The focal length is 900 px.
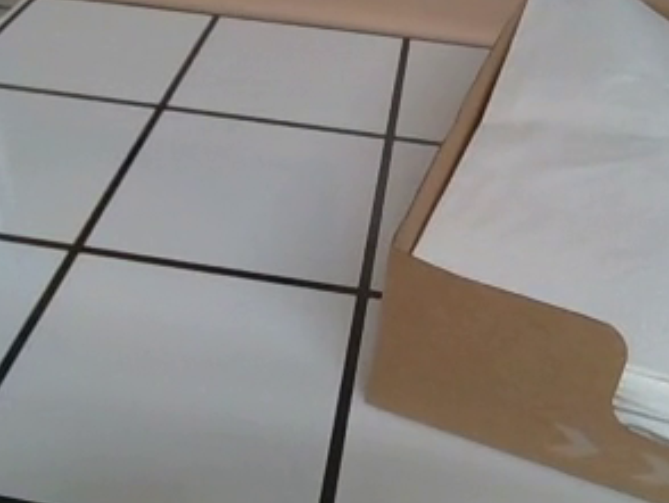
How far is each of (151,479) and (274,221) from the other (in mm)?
117

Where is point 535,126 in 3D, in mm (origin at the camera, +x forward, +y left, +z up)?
(309, -69, 43)

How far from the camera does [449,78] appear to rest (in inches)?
16.66

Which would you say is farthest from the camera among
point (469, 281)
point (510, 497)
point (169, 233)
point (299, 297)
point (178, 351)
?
point (169, 233)

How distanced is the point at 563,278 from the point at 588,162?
60 mm

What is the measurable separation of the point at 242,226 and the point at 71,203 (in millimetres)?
64

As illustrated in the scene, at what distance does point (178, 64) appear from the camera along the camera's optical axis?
1.365 ft

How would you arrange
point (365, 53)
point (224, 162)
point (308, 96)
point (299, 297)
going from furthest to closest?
1. point (365, 53)
2. point (308, 96)
3. point (224, 162)
4. point (299, 297)

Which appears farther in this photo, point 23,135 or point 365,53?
point 365,53

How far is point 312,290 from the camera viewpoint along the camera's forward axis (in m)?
0.299

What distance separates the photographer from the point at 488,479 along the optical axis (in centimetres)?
24.5

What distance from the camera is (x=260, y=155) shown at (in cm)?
36.0

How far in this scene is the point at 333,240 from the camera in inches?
12.62

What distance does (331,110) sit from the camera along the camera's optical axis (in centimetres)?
39.2

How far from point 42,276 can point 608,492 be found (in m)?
0.184

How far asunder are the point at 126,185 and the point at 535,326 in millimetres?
178

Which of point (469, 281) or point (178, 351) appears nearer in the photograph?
point (469, 281)

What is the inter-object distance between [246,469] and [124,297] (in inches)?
3.07

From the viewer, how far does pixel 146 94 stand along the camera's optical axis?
1.287 ft

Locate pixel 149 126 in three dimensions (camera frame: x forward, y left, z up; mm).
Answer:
(373, 78, 53)

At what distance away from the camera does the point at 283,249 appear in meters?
0.315

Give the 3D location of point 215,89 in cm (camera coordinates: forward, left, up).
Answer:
(40.0, 5.4, 7.3)

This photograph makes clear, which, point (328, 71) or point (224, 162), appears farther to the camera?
point (328, 71)
